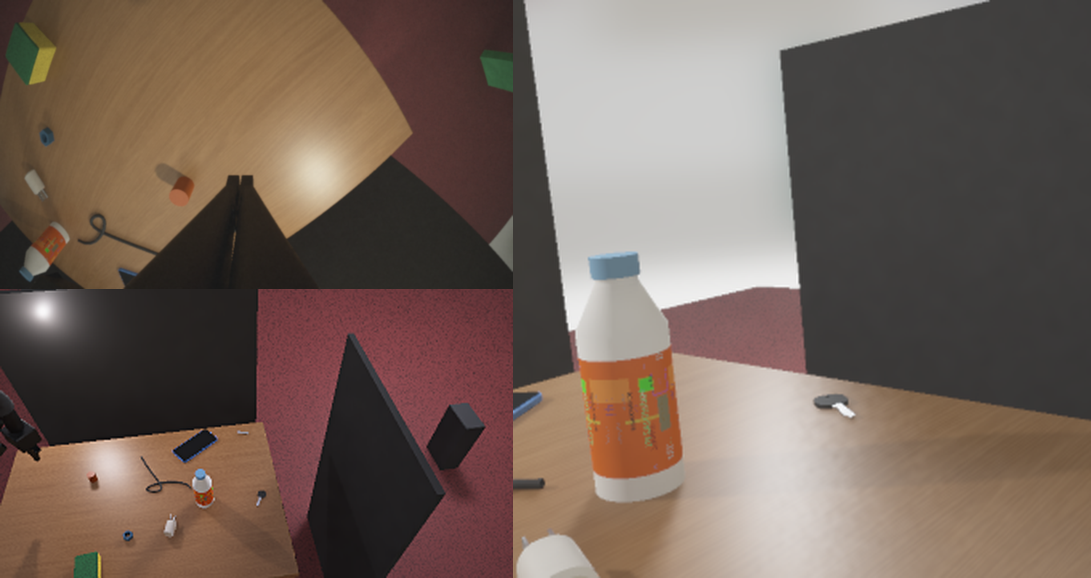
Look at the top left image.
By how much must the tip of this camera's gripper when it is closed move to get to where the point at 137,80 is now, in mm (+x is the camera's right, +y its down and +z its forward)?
(-133, -98, 108)

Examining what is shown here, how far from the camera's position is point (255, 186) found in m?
0.278

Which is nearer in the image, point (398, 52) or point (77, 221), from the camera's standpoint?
point (77, 221)

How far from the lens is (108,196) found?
0.932ft

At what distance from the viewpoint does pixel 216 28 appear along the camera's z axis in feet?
0.683

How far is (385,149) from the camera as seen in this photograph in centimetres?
26.3

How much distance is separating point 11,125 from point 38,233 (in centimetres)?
30.4

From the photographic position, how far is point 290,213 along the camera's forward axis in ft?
0.969

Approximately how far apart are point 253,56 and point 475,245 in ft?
1.474

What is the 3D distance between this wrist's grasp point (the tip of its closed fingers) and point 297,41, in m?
0.174

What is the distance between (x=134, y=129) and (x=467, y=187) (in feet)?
7.945

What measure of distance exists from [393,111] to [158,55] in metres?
0.297

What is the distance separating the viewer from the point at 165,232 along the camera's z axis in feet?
1.010

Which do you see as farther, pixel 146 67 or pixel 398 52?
pixel 398 52

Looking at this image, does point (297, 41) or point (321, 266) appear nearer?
point (297, 41)

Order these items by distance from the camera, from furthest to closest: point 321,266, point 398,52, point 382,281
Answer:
point 398,52 > point 321,266 > point 382,281

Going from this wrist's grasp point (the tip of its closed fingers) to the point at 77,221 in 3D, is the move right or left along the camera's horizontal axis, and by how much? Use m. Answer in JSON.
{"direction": "left", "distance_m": 0.341}

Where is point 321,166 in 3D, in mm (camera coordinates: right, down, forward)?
(83, 28, 270)

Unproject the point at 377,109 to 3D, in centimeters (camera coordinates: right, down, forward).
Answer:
(15.2, -4.4, 24.3)

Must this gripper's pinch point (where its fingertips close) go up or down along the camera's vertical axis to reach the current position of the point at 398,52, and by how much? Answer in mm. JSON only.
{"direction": "up", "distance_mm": 531}

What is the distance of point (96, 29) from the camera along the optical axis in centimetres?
19.7

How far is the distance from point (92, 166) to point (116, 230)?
0.128m

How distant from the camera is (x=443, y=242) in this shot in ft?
0.851

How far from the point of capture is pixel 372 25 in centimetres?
91.4

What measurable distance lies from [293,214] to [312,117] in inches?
5.54

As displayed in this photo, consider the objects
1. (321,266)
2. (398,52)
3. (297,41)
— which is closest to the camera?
(297,41)

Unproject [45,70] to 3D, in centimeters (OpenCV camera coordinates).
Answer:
(-31.0, -10.9, 19.9)
